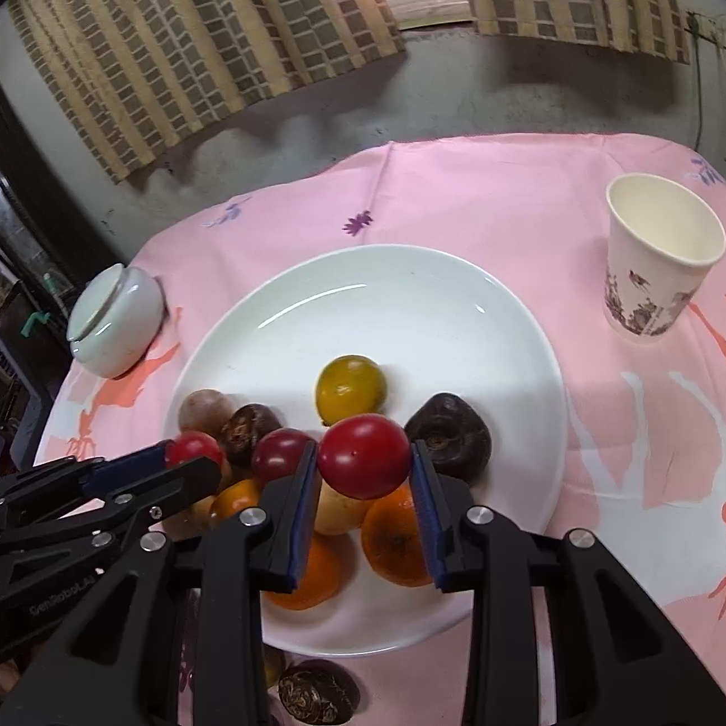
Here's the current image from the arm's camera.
### Which one, the paper cup or the dark red tomato at 364,452, is not the leftmost of the two? Return JSON.
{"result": "the paper cup"}

### Which of the paper cup or the dark red tomato at 364,452 survives longer if the picture is cropped upward from its bottom? Return JSON.
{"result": "the paper cup"}

### If the gripper were lined up over the paper cup but meant to reach the dark red tomato at 364,452, which way should it shift in the image, left or right? Return JSON.
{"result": "left"}

### In a Cartesian frame with y pointing up over the image, would subtracting the y of the dark red tomato at 364,452 from the y of the paper cup give a negative or positive number? Return JSON.
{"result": "positive"}

